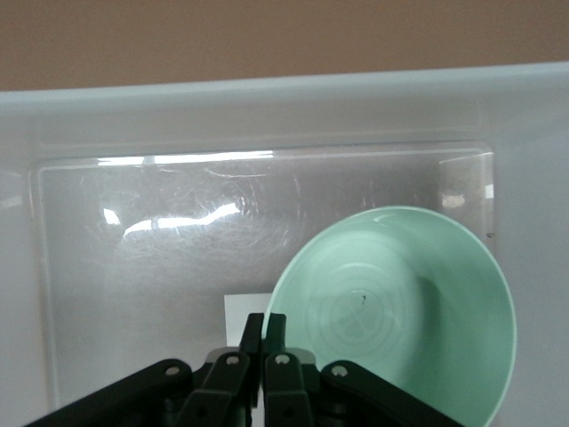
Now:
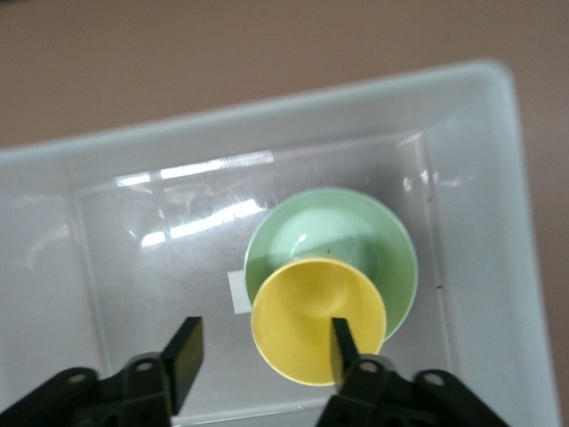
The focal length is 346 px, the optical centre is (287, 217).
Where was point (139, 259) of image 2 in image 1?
[111, 264]
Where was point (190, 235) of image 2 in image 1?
[182, 241]
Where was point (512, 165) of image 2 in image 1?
out of view
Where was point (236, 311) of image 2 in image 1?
[229, 345]
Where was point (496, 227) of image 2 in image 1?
out of view
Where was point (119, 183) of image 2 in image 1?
[98, 163]
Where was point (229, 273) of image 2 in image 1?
[226, 297]
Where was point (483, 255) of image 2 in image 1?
[548, 312]
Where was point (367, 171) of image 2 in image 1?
[417, 188]
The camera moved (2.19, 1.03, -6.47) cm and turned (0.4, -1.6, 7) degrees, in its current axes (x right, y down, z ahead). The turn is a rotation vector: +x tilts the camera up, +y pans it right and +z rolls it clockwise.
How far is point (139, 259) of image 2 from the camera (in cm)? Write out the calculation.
In image 1: (111, 264)
Lens distortion: small
Without the rotation = (111, 264) rotated by (-0.4, 1.6, -7) degrees = (130, 286)
Shift in y = 286 − 259 = 27 px
Pixels from centre = 286 − 217 = 69 px
Depth = (focal length × move down − pixels from centre × move ahead) ÷ shift = (346 × 1.03 − 69 × (-6.47)) ÷ 27 = (356.38 − (-446.43)) ÷ 27 = 802.81 ÷ 27 = 29.7 cm
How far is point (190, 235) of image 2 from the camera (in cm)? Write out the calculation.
In image 1: (182, 241)
Lens distortion: small
Without the rotation = (182, 241) rotated by (-0.4, 1.6, -7) degrees = (196, 255)
Shift in y = 255 − 235 = 20 px
Pixels from centre = 255 − 217 = 38 px
Depth = (focal length × move down − pixels from centre × move ahead) ÷ shift = (346 × 1.03 − 38 × (-6.47)) ÷ 20 = (356.38 − (-245.86)) ÷ 20 = 602.24 ÷ 20 = 30.1 cm
